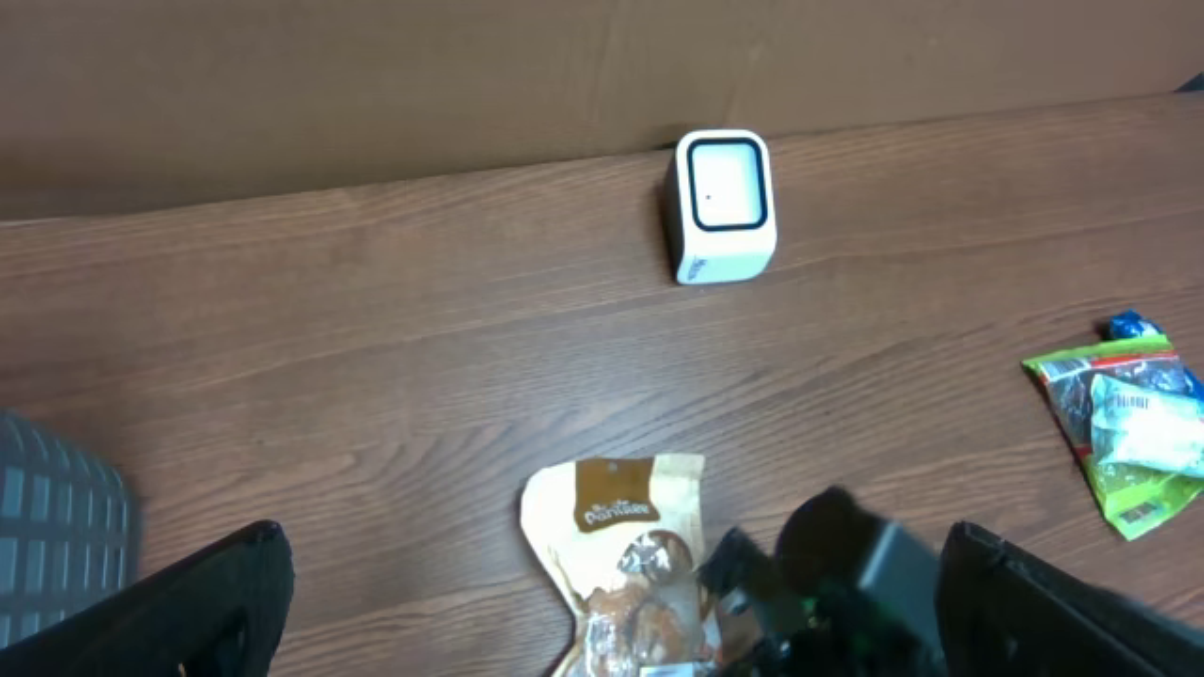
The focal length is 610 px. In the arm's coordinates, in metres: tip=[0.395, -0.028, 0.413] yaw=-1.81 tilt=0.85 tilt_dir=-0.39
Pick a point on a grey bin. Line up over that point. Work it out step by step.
Grey bin: at (68, 508)
Where the gripper would land: (515, 579)
Offset right in the image ≈ -0.270 m
Offset up in the image ≈ 0.034 m
Image right, in the arm's axes = (cos(yaw), sin(yaw)) = (cos(-1.81), sin(-1.81)) = (-0.237, -0.972)
Image up, in the arm's axes = (-sin(yaw), cos(yaw)) = (0.972, -0.237)
Move = offset right × image right + offset up × image up = -0.270 × (-0.237, -0.972) + 0.034 × (0.972, -0.237) = (0.097, 0.254) m
Goal = tip + move = (0.395, -0.028) + (0.097, 0.254) = (0.492, 0.226) m
Distance to move = √(0.097² + 0.254²) = 0.272 m
Lined up before moving (within 0.02 m)? 0.272 ≥ 0.02, so no
